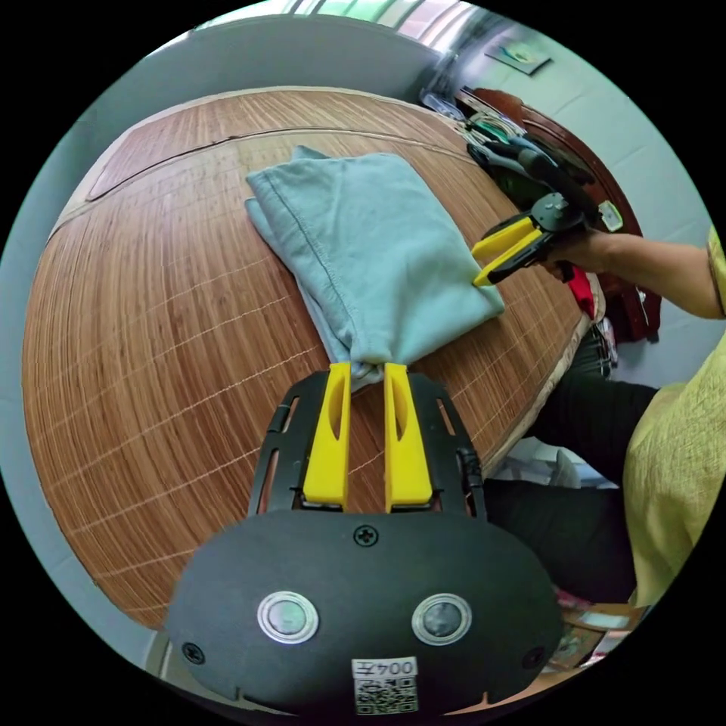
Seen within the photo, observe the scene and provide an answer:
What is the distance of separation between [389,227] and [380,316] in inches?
4.89

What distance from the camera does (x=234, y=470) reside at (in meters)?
0.169

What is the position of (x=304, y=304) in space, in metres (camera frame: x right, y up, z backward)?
(-0.066, 0.072, -0.223)

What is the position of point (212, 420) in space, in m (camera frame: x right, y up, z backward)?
(-0.146, -0.048, -0.172)

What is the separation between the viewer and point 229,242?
20.7 cm

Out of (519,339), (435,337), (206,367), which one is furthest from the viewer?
(519,339)

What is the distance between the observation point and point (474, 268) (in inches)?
10.55

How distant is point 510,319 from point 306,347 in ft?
1.212

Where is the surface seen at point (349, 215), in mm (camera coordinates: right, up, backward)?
(-18, 178, -209)

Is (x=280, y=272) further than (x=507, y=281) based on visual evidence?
No

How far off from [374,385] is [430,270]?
5.95 inches

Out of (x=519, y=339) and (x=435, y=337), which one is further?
(x=519, y=339)

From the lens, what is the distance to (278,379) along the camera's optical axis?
0.663ft

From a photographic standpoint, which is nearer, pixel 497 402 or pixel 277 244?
pixel 277 244

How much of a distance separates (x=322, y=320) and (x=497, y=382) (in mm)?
277

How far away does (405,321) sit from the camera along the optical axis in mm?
215

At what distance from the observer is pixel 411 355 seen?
0.710ft

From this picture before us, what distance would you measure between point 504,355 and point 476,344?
0.234ft

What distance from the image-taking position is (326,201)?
0.657ft

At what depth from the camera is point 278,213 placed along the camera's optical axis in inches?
6.83

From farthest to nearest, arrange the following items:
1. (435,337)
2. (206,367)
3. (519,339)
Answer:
1. (519,339)
2. (435,337)
3. (206,367)

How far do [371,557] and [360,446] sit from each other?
17.5 centimetres

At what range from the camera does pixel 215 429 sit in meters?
0.171
